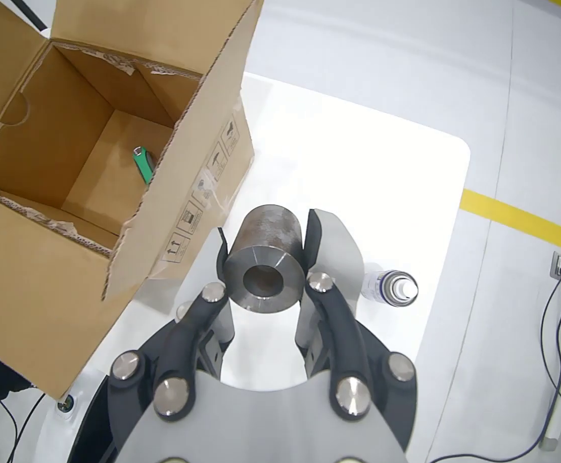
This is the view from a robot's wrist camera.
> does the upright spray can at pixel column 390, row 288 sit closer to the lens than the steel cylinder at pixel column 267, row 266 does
nope
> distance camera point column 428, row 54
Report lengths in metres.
1.218 metres
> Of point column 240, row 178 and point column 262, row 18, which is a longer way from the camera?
point column 262, row 18
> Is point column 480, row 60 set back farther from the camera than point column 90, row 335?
yep
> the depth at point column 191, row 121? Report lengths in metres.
0.167 metres
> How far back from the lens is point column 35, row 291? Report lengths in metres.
0.221 metres
